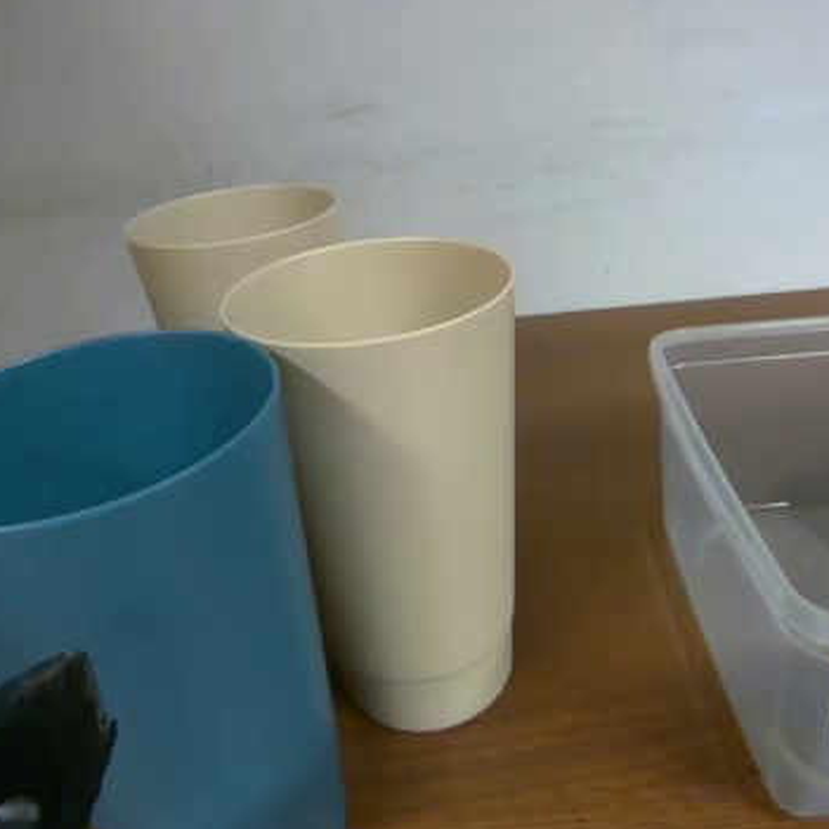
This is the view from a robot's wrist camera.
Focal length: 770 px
Suppose you stand behind the camera facing the same way. Which shoulder, right or left, is the blue cup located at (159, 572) farther from?
right

Taking min over x of the image's centre point and the blue cup, which would be picked, the centre or the object?
the object

